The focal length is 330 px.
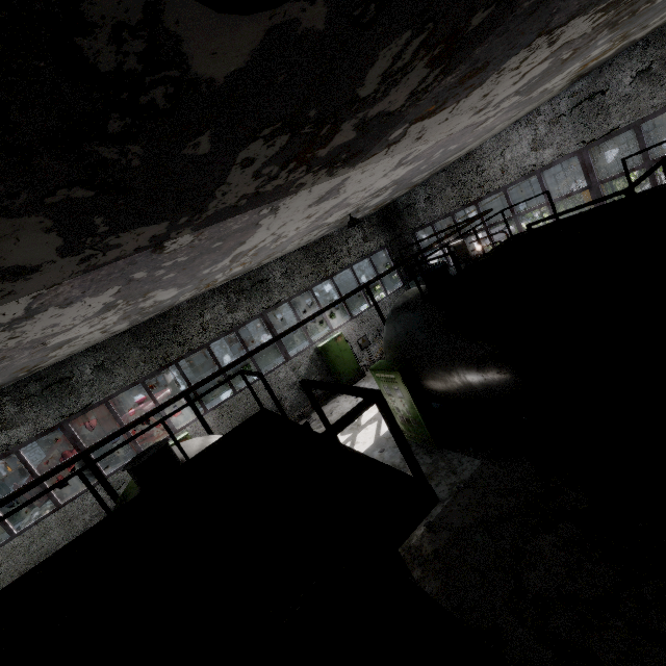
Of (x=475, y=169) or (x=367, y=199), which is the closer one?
(x=367, y=199)

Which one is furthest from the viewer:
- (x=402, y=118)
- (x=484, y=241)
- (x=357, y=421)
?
(x=484, y=241)

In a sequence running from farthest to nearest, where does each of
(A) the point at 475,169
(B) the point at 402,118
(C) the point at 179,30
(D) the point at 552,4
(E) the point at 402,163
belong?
(A) the point at 475,169 → (E) the point at 402,163 → (B) the point at 402,118 → (D) the point at 552,4 → (C) the point at 179,30

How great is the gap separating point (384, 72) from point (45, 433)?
45.8ft

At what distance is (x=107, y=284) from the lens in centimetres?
539

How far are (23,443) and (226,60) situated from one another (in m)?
13.8

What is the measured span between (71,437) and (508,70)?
1524 centimetres

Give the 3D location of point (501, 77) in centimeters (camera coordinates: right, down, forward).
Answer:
(274, -417, 543)

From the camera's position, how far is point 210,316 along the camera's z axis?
1365 cm

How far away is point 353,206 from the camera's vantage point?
37.4 feet

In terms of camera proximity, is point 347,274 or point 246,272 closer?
point 246,272

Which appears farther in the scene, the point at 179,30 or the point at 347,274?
the point at 347,274

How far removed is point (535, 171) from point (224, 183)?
1245cm

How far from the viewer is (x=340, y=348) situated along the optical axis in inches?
625

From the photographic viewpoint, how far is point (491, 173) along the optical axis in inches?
516

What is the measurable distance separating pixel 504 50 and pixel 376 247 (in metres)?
13.5

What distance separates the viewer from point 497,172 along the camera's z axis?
42.3 ft

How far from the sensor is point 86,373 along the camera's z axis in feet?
38.1

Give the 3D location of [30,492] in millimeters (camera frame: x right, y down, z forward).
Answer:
(-16568, 8754, 18250)

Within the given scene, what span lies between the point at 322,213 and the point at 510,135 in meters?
8.02

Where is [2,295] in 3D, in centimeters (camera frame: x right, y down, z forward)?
(-367, -42, 370)

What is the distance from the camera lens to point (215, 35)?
183 centimetres

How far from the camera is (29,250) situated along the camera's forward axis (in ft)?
10.0
